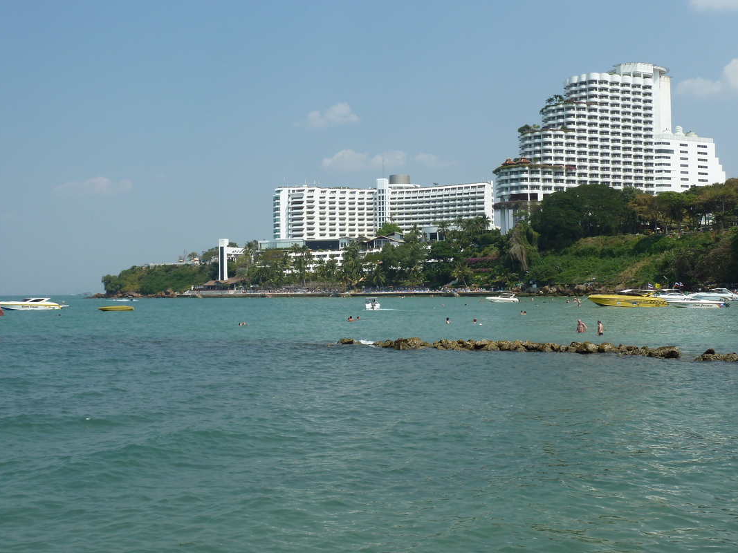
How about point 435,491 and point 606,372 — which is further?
point 606,372

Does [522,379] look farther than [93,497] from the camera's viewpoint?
Yes

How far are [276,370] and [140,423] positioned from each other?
411 inches

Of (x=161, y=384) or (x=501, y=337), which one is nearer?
(x=161, y=384)

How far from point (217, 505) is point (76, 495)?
282 centimetres

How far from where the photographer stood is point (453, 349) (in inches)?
1303

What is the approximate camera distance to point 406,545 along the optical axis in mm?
9384

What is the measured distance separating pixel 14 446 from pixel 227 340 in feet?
91.7

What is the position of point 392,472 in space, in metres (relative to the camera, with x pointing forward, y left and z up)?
(12.69, -0.46, -3.83)

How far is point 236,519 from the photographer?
10.5m

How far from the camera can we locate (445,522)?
400 inches

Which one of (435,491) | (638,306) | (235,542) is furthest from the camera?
(638,306)

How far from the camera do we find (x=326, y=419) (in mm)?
17593

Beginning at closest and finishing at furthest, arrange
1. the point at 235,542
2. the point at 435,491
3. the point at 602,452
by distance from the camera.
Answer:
1. the point at 235,542
2. the point at 435,491
3. the point at 602,452

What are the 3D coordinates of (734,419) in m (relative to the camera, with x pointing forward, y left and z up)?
(16.67, -9.42, -3.69)

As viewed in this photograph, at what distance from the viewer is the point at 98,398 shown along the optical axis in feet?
69.9

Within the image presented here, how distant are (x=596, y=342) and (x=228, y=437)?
25.2m

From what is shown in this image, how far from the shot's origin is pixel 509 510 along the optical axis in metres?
10.6

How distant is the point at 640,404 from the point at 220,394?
13.1 meters

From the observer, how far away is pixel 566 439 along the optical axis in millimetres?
14835

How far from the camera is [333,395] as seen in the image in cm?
2098

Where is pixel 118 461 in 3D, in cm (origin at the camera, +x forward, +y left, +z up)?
(1378, 528, -390)

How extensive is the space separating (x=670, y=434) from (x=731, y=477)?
3218 mm
